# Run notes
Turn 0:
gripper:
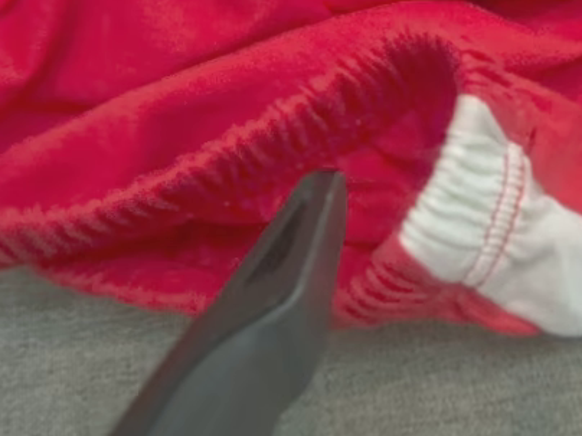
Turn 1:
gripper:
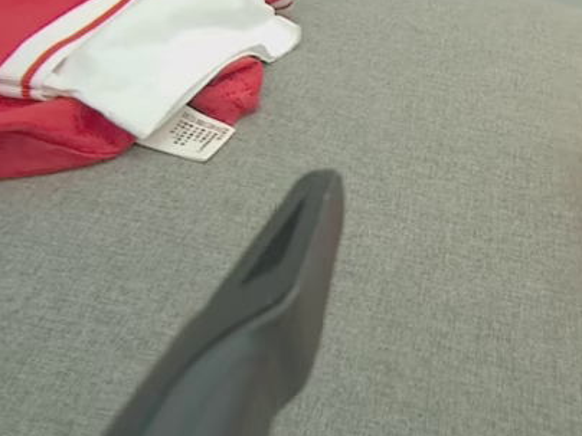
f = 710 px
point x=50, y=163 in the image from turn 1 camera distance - 30 cm
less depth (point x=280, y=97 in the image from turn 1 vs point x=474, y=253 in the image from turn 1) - point x=474, y=253 in the image from turn 1
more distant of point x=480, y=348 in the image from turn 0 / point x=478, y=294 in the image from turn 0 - point x=480, y=348 in the image from turn 0
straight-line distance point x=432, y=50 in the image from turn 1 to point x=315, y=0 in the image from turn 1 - 9 cm
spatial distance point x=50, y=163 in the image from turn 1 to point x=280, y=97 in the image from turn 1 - 10 cm
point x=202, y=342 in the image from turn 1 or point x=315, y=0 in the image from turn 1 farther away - point x=315, y=0 in the image from turn 1
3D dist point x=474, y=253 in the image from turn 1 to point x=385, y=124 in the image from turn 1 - 9 cm
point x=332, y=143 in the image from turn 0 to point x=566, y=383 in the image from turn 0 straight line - 7 cm
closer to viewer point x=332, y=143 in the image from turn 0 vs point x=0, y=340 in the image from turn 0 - point x=332, y=143 in the image from turn 0
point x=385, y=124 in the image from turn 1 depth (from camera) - 33 cm
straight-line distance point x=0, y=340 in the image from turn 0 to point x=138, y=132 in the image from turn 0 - 5 cm
